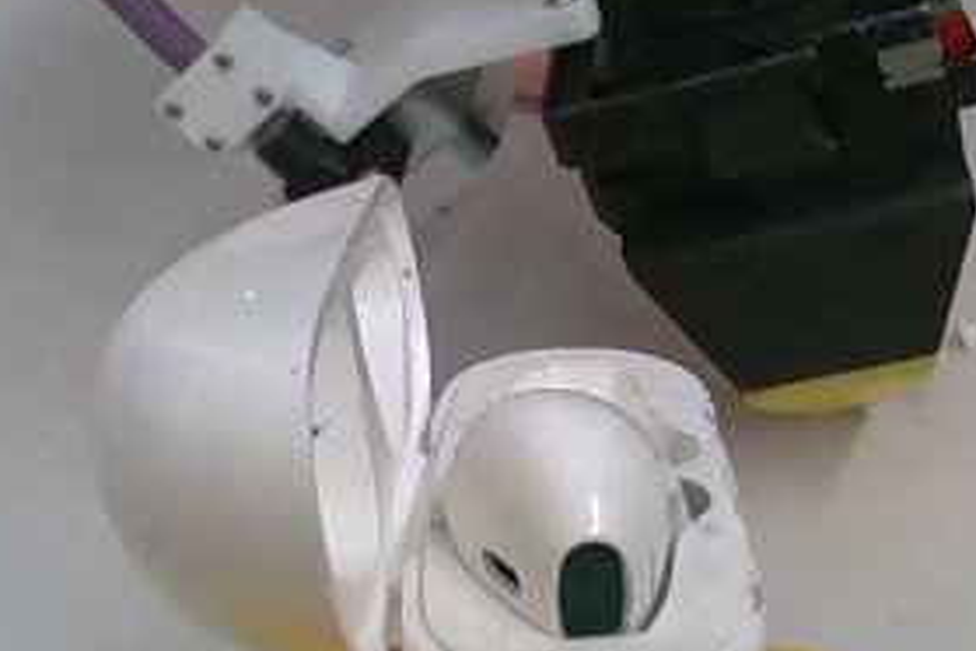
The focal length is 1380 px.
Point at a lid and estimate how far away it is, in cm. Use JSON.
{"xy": [264, 390], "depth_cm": 7.0}
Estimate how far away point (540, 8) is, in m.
0.227
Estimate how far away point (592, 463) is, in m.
0.074
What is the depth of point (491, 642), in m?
0.069
